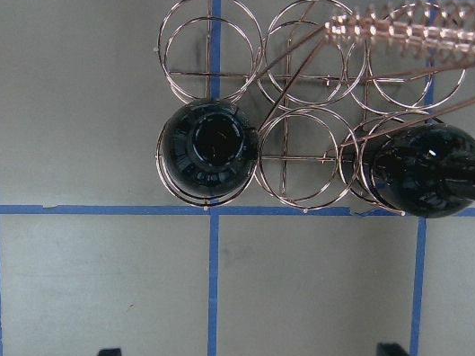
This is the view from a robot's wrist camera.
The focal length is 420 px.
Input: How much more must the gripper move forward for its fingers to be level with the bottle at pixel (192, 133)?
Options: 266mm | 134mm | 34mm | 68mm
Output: 134mm
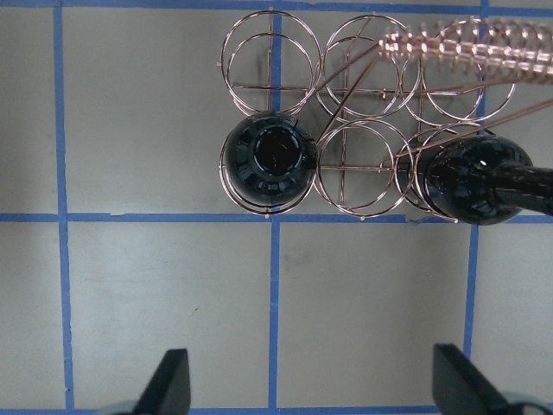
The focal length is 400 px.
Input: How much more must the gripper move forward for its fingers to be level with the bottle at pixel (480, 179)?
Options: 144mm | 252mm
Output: 144mm
